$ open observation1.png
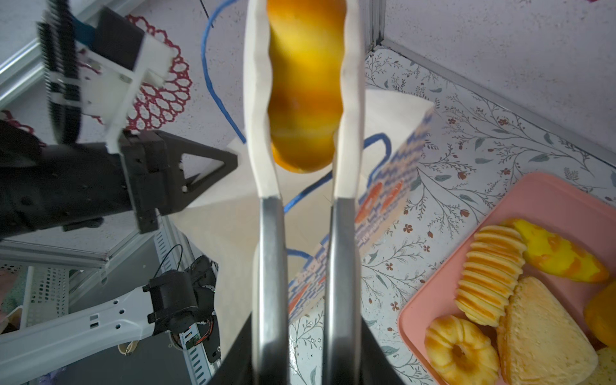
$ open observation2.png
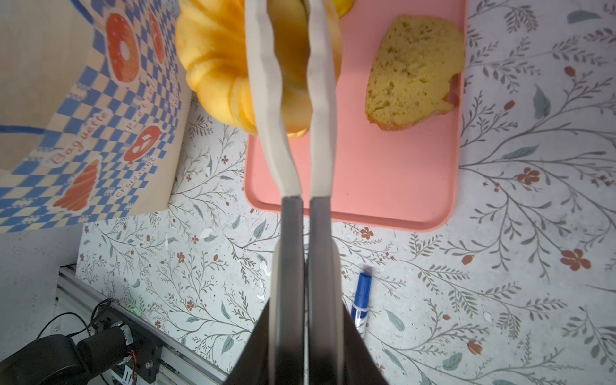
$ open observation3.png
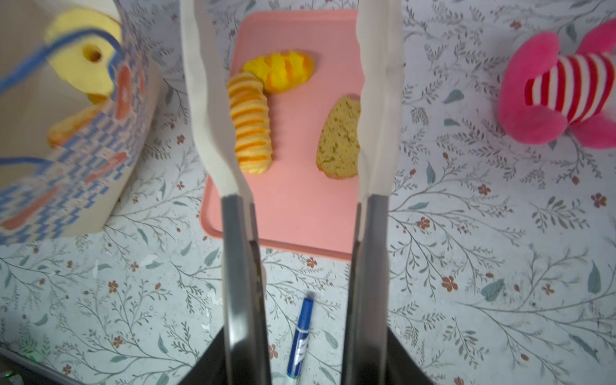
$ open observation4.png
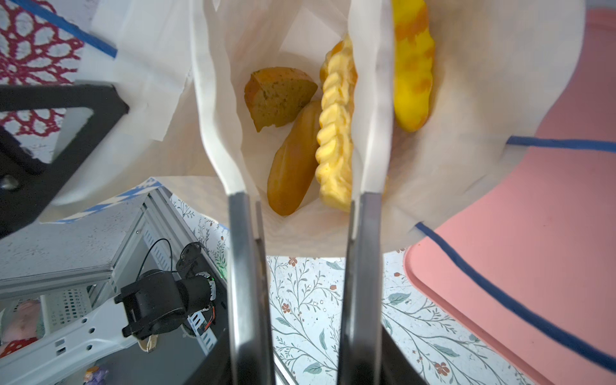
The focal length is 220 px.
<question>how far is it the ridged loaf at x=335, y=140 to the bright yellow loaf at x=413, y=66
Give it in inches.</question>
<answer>Approximately 3.4 inches.</answer>
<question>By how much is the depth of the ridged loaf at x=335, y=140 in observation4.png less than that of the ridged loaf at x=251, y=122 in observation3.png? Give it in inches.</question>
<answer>5.9 inches.</answer>
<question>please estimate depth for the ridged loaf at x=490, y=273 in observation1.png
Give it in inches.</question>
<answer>Approximately 12.6 inches.</answer>
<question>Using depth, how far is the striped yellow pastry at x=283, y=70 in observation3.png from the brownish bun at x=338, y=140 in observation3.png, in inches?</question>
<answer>Approximately 5.3 inches.</answer>
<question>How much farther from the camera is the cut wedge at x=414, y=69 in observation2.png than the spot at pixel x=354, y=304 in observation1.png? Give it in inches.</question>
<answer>6.6 inches.</answer>
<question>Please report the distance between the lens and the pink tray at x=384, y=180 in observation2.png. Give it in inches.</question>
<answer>Approximately 10.1 inches.</answer>
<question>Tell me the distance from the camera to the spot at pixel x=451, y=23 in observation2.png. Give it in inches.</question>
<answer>Approximately 8.6 inches.</answer>
